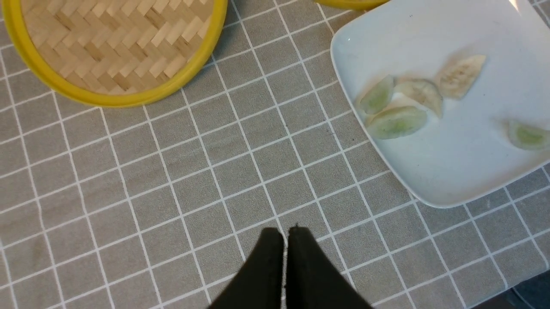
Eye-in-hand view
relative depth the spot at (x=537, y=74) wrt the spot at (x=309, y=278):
344 millimeters
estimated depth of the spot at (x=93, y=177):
432 millimeters
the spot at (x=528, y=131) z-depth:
404 millimeters
